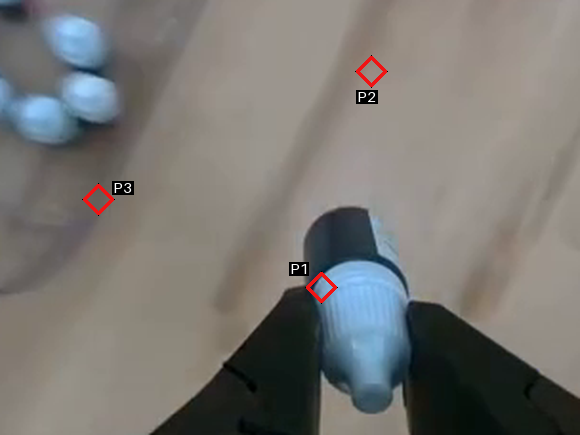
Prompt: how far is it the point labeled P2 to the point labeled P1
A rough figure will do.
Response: 21 centimetres

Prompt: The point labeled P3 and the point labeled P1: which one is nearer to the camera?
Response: The point labeled P1

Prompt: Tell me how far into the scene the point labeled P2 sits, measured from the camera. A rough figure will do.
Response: 30 centimetres

